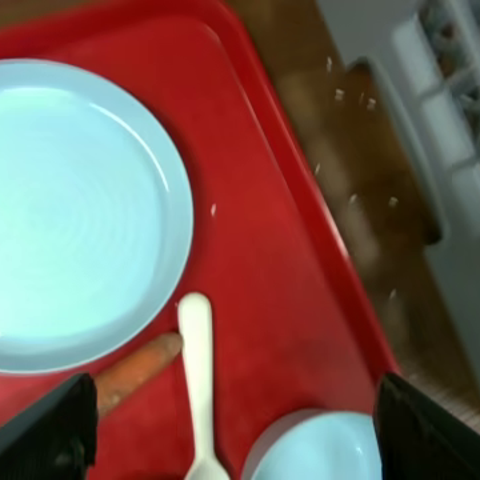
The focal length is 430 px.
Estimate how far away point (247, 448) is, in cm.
29.3
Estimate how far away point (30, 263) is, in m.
0.265
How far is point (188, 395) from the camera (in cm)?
28.5
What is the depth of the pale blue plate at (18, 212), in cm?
25.2
